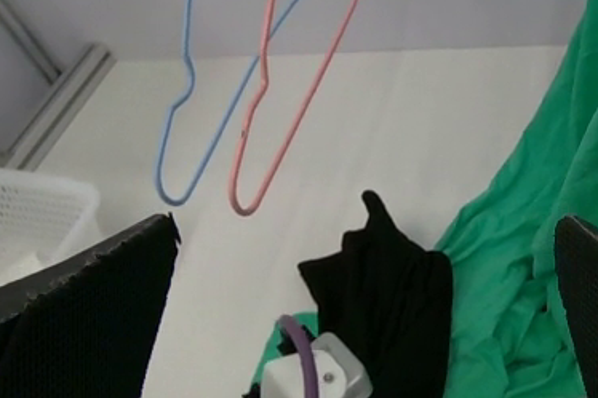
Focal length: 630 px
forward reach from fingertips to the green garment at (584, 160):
135mm.
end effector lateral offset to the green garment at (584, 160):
Right by 121mm.
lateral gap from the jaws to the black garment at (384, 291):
Right by 12mm.
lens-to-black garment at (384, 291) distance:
538mm.
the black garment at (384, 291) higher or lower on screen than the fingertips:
Lower.
